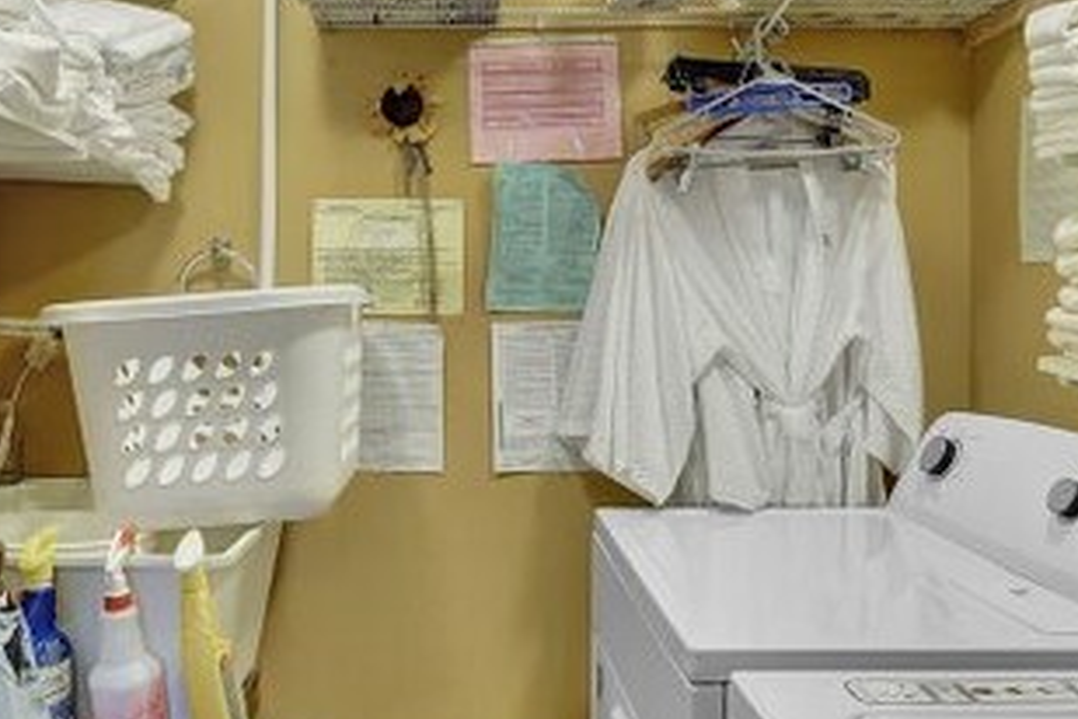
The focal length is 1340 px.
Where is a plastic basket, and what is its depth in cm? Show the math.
Position in the image: (218, 403)
Edge pixels: (78, 406), (361, 396)
Apparent size = sqrt((361 - 78)^2 + (406 - 396)^2) = 283 px
Actual size ≈ 40.0 cm
Depth = focal length * actual size / apparent size = 1340 * 40.0 / 283 = 189.4 cm
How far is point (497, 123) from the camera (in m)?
2.452
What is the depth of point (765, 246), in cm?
226.0
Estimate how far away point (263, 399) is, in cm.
191.2
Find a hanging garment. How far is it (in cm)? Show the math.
Position in the image: (748, 336)
Edge pixels: (622, 483), (891, 172)
Apparent size = sqrt((891 - 622)^2 + (483 - 172)^2) = 411 px
Actual size ≈ 68.3 cm
Depth = focal length * actual size / apparent size = 1340 * 68.3 / 411 = 222.7 cm
